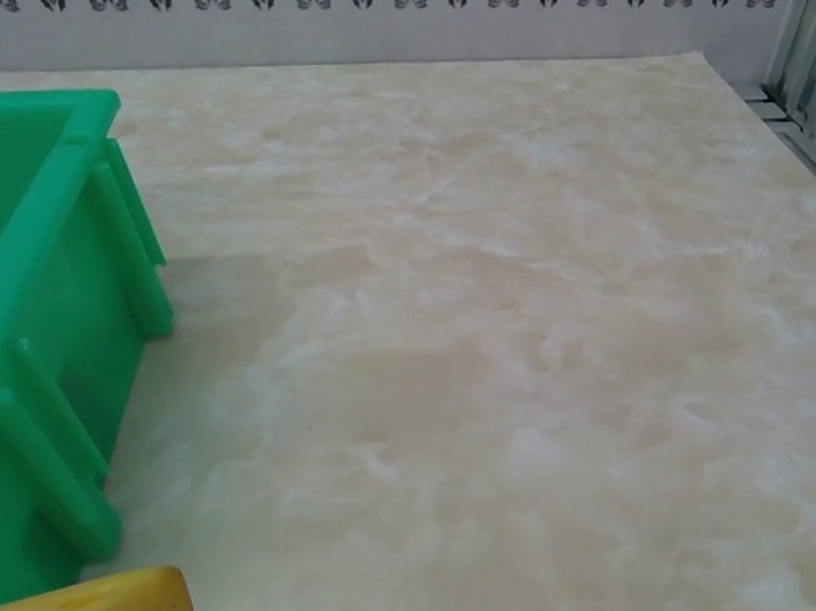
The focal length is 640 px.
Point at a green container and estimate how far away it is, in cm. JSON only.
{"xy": [77, 301], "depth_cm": 17.9}
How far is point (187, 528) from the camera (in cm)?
18.6
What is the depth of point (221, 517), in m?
0.189
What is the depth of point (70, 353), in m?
0.173
